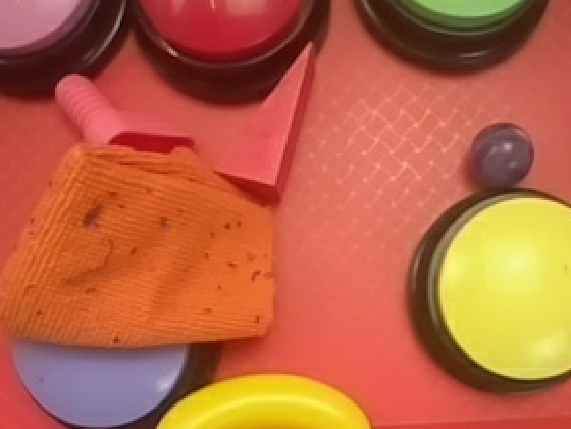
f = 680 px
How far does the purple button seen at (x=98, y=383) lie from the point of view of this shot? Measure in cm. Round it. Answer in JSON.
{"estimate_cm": 26}
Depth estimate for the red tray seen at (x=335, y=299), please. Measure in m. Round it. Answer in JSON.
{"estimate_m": 0.29}
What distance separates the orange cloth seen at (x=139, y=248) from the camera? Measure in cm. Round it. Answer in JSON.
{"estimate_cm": 23}
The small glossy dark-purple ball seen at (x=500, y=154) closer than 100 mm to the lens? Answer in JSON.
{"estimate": false}
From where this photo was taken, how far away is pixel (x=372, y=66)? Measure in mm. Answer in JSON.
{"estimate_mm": 307}
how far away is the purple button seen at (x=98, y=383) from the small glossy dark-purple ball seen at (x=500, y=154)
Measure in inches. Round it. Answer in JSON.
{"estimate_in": 7}
